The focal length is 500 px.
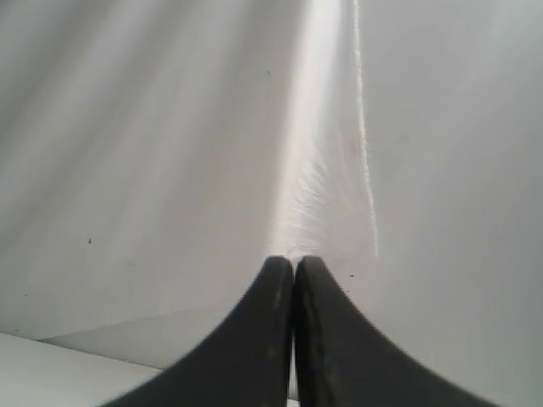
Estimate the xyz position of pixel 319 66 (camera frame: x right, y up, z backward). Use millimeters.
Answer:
(55, 159, -571)

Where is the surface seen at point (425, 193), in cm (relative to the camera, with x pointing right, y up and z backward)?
(18.1, 1.2, -58.4)

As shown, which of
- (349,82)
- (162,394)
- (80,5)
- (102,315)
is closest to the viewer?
(162,394)

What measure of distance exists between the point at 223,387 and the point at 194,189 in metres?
0.61

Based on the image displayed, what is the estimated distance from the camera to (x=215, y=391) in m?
0.06

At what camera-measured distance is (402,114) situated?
565 mm

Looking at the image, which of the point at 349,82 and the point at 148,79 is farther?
the point at 148,79

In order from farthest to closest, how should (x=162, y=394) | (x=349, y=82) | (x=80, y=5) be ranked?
(x=80, y=5)
(x=349, y=82)
(x=162, y=394)

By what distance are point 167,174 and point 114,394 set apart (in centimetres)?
30.7

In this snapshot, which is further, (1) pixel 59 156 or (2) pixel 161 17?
(1) pixel 59 156

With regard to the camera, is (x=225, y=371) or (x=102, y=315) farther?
(x=102, y=315)

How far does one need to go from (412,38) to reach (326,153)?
16.2cm

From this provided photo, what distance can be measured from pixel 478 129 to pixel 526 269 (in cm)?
17.5

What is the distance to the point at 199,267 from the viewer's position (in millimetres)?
688

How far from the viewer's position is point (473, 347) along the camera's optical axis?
0.63 metres

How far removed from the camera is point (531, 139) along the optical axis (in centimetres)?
54.1

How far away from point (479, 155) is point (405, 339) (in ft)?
0.84

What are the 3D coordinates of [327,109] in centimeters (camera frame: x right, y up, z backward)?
(6.6, 11.1, -58.2)

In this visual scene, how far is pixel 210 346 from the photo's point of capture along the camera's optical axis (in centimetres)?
7.7

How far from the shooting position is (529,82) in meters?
0.53

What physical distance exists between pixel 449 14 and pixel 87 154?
1.610 feet

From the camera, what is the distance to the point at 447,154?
0.57m

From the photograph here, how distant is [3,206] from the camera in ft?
2.44
